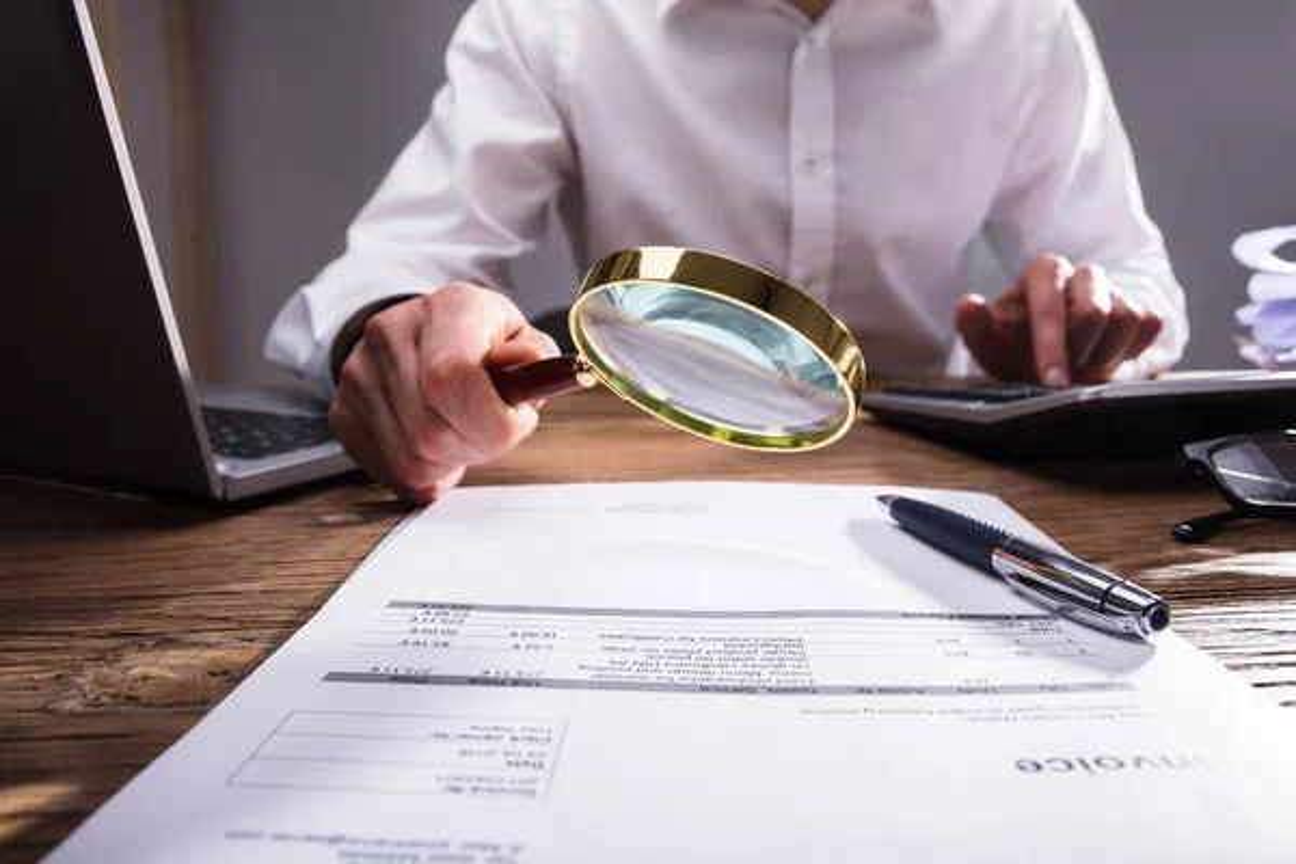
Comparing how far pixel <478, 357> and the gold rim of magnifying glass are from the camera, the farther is pixel <478, 357>.
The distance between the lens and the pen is 42.5 cm.
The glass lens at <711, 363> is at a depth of 45.7 cm.
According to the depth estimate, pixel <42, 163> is 45.8 cm from the camera.
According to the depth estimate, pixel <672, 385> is 47.5 cm from the camera.
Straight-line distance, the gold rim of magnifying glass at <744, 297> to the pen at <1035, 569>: 13.4 cm.
